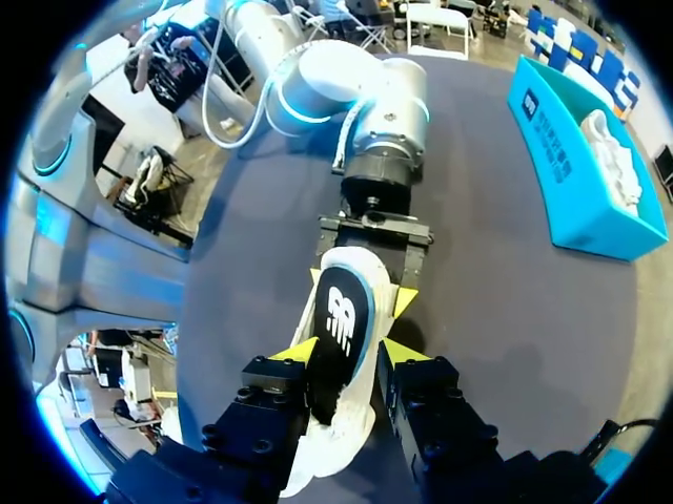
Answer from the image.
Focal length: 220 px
Estimate the distance between the camera and the spot at pixel column 411, row 386. Tell me briefly.
The depth is 79 mm.
What's the range from the camera to the spot at pixel column 246, row 404? Tell me briefly.
Close to 67 mm.
Distance of the spot at pixel column 416, row 87 from the lens? Tell me briefly.
Looks like 233 mm.
How far is the spot at pixel column 217, row 266 from me, looking through this camera? Tell me briefly.
It's 341 mm away.
What's the depth of the spot at pixel column 414, row 323 in this frame? Tell me briefly.
I'd estimate 255 mm.
Estimate the distance that separates the spot at pixel column 411, row 386 and the spot at pixel column 246, row 404. Tell me briefly.
The distance is about 68 mm.
Estimate depth: the spot at pixel column 401, row 332. Use a full sentence.
The spot at pixel column 401, row 332 sits about 255 mm away.
What depth would a depth sensor at the camera report for the spot at pixel column 313, row 111? Tell me briefly.
257 mm or so.
